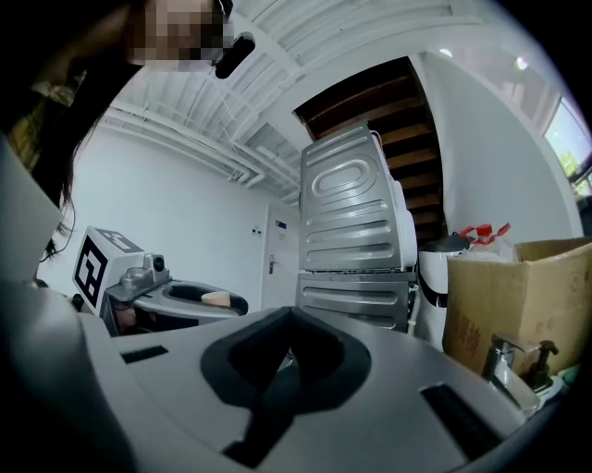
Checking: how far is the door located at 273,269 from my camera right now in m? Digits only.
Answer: 2.32
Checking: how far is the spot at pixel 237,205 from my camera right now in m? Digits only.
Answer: 1.98
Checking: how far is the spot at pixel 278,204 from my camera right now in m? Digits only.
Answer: 2.64
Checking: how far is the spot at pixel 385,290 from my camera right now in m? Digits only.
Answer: 0.43
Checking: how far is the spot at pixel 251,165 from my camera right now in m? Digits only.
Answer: 1.71
